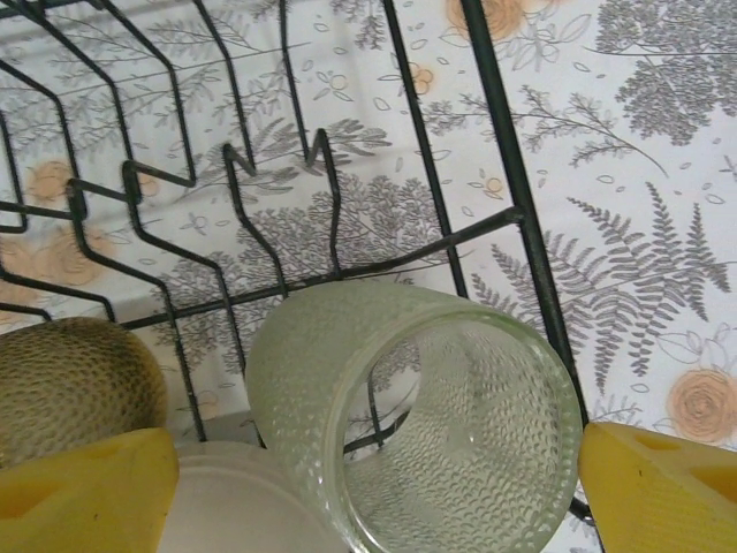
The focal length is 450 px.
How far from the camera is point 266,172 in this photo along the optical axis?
0.735ft

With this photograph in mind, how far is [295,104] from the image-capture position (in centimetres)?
22.5

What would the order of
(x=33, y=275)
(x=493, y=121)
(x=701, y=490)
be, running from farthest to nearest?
(x=33, y=275) > (x=493, y=121) > (x=701, y=490)

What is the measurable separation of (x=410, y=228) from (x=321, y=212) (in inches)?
1.78

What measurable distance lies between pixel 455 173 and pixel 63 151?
19.5cm

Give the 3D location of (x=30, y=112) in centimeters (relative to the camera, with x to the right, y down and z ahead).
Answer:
(-16.8, -8.1, 21.9)

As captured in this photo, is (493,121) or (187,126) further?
(187,126)

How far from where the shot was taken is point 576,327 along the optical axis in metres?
0.230

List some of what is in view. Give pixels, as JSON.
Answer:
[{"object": "pale green tumbler", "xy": [426, 415]}]

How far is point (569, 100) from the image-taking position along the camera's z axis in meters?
0.231

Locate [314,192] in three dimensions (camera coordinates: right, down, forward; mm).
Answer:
(-28, -42, 225)

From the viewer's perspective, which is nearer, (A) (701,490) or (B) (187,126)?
(A) (701,490)

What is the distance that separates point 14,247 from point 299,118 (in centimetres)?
15.4

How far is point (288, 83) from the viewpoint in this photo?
0.738 ft

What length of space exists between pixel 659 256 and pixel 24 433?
0.904 ft

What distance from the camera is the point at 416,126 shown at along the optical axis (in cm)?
22.7

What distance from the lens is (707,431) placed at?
0.764ft

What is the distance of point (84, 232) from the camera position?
0.220 metres
